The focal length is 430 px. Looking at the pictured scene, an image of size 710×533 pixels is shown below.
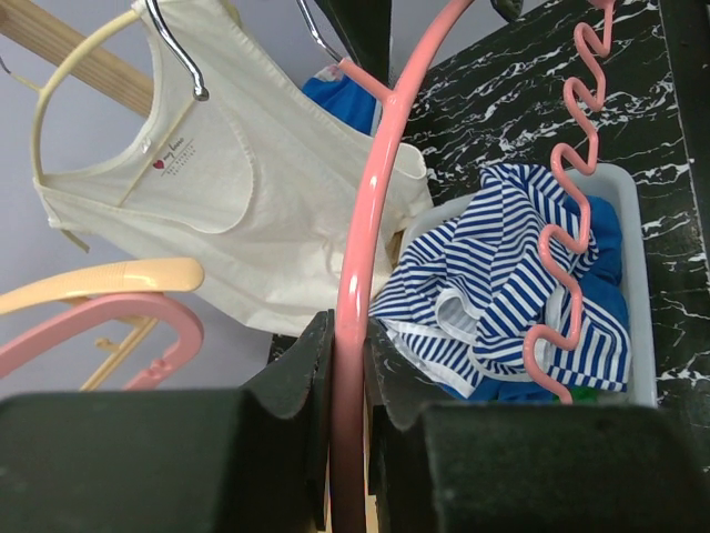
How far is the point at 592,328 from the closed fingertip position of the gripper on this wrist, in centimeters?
27.8

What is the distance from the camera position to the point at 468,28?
776 mm

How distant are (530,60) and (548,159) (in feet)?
0.652

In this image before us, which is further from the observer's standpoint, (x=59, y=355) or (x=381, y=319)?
(x=59, y=355)

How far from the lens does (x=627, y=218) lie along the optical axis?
376 millimetres

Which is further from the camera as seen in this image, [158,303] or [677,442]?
[158,303]

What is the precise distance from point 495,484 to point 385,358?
0.232ft

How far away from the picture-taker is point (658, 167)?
476 mm

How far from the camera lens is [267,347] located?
86.9cm

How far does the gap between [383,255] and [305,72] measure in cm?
56.5

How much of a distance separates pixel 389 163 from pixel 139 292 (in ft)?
0.623

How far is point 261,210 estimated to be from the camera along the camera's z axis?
1.751 feet

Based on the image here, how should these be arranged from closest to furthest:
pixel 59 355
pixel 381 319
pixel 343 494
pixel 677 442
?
1. pixel 677 442
2. pixel 343 494
3. pixel 381 319
4. pixel 59 355

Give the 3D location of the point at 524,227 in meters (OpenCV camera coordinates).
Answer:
(0.150, -0.039, 0.387)

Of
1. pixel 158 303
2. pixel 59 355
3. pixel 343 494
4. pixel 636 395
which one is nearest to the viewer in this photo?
pixel 343 494

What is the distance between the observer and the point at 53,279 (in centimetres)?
25.7

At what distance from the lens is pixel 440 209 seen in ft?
1.748

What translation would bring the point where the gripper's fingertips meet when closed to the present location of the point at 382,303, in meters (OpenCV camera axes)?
(0.032, 0.019, 0.358)

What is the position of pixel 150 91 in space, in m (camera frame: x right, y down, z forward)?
(-0.236, -0.204, 0.489)

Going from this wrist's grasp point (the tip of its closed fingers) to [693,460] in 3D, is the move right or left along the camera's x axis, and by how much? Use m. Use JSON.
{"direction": "right", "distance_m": 0.027}

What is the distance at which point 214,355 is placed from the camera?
0.781m

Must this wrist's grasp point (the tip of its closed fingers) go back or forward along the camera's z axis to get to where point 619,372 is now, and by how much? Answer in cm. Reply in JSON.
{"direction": "forward", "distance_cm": 19.3}

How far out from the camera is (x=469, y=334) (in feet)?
1.372

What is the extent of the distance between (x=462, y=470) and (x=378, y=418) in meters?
0.047

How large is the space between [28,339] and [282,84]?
0.308 meters

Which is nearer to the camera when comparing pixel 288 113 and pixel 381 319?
pixel 288 113

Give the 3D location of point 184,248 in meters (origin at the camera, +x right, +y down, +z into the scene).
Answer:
(-0.228, -0.030, 0.573)
